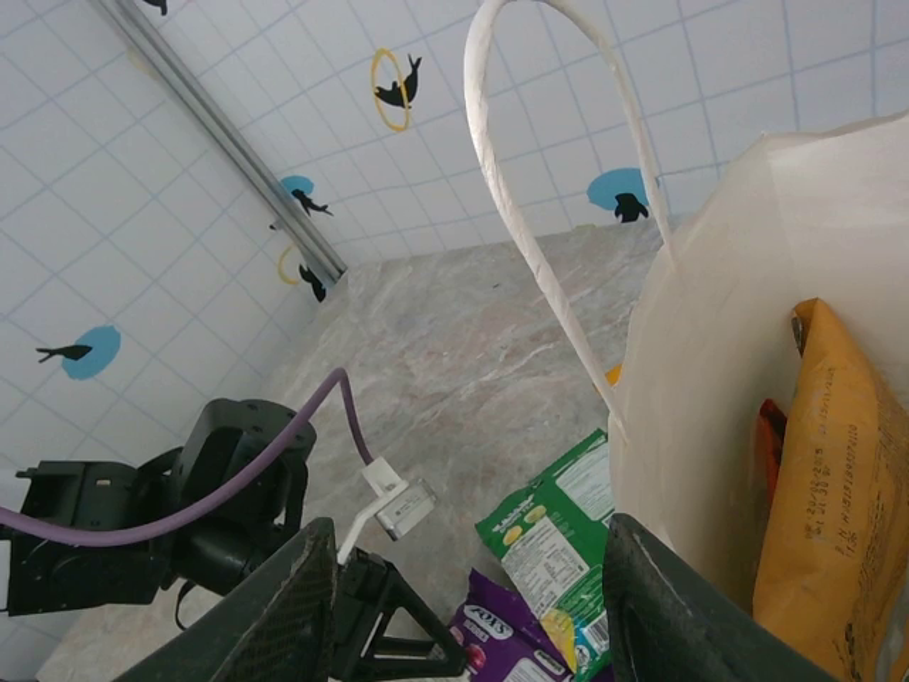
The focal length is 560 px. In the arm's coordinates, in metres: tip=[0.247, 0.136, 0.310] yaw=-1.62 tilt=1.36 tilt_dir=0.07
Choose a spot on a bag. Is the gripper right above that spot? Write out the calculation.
Bag: at (710, 370)
Where the gripper would land: below the picture
Offset right in the picture ≈ 0.053 m
Offset up in the picture ≈ 0.109 m
Picture right, in the arm's axes = (cos(yaw), sin(yaw)) = (cos(-1.62), sin(-1.62)) = (-0.049, -0.999)
Picture up, in the arm's axes = (-sin(yaw), cos(yaw)) = (0.999, -0.049)
Move = offset right × picture right + offset up × picture up = 0.053 × (-0.049, -0.999) + 0.109 × (0.999, -0.049) = (0.106, -0.058) m
Goal = tip + move = (0.247, 0.136) + (0.106, -0.058) = (0.353, 0.078) m
Distance to move = √(0.106² + (-0.058)²) = 0.121 m
Lined up (within 0.02 m)? 0.121 ≥ 0.02, so no
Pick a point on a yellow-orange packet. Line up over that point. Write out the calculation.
Yellow-orange packet: at (838, 483)
Where the gripper would land: below the picture
Offset right in the picture ≈ 0.075 m
Offset up in the picture ≈ 0.062 m
Picture right, in the arm's axes = (cos(yaw), sin(yaw)) = (cos(-1.62), sin(-1.62)) = (-0.049, -0.999)
Picture up, in the arm's axes = (-sin(yaw), cos(yaw)) = (0.999, -0.049)
Move = offset right × picture right + offset up × picture up = 0.075 × (-0.049, -0.999) + 0.062 × (0.999, -0.049) = (0.058, -0.078) m
Goal = tip + move = (0.247, 0.136) + (0.058, -0.078) = (0.305, 0.058) m
Distance to move = √(0.058² + (-0.078)²) = 0.097 m
Already lined up (within 0.02 m)? 0.097 ≥ 0.02, so no
